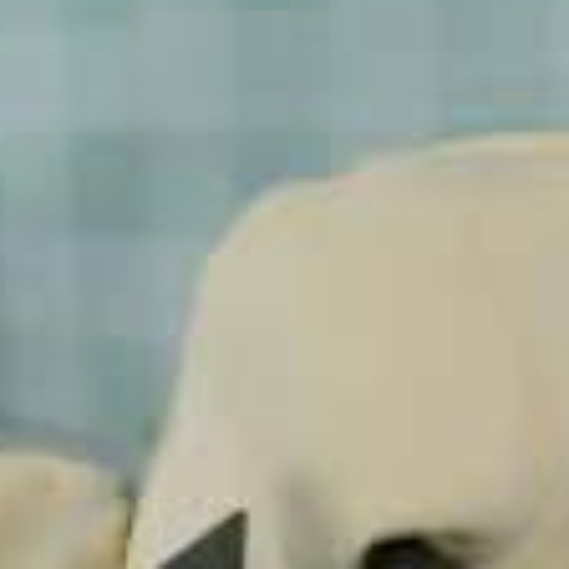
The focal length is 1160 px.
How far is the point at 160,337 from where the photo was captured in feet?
1.48

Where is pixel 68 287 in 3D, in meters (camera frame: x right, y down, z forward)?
(-0.088, 0.001, 0.473)

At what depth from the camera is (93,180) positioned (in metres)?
0.46

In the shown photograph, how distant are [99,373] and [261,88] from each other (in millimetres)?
139

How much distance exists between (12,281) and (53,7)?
0.377ft

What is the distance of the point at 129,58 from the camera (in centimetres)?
43.7

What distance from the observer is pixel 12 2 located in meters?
0.47

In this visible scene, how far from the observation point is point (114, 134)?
0.45m

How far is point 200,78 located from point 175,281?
77 millimetres

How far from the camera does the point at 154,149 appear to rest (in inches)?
17.23

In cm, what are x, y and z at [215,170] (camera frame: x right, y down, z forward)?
(-2.5, -4.1, 42.4)

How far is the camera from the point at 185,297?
17.27 inches

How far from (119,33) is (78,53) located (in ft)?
0.07

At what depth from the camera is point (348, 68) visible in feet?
1.28

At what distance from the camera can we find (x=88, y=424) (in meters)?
0.48

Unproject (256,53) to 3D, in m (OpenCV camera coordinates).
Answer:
(-0.010, -0.080, 0.407)

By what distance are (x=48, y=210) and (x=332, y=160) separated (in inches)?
5.39

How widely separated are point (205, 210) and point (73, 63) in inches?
3.24
